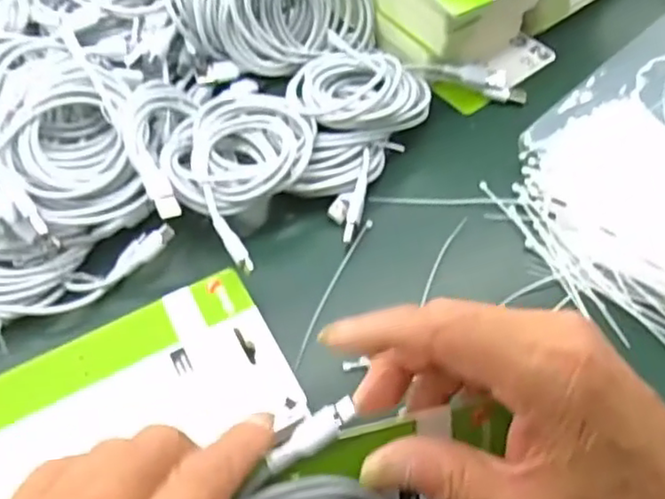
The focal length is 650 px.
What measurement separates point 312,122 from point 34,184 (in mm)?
177

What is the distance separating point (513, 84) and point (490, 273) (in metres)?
0.17

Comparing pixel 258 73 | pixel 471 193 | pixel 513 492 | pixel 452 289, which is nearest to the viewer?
pixel 513 492

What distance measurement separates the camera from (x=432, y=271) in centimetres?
40.5

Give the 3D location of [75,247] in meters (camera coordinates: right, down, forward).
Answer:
(-0.160, -0.001, 0.416)

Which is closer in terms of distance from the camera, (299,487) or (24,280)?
(299,487)

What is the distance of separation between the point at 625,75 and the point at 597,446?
32.0 cm

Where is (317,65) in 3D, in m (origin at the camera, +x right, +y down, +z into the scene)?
(-0.011, -0.131, 0.466)

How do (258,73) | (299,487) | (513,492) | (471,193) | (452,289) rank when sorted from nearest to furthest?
(513,492) → (299,487) → (452,289) → (471,193) → (258,73)

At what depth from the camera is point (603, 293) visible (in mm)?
383

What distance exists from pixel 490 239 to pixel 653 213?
10.2 centimetres

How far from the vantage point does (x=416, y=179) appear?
0.45 m

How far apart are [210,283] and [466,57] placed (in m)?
0.28

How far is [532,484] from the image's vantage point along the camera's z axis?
0.710 ft

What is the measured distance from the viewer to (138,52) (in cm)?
46.1

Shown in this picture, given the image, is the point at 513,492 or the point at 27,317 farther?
the point at 27,317

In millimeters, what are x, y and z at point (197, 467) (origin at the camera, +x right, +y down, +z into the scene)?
(-44, 72, 218)

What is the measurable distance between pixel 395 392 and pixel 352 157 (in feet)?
0.70

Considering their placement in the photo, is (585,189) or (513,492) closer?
(513,492)

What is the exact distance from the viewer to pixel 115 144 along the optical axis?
0.43 metres

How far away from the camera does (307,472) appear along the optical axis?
0.846 feet

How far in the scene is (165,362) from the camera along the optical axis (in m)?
0.36

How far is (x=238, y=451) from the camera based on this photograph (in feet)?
0.76
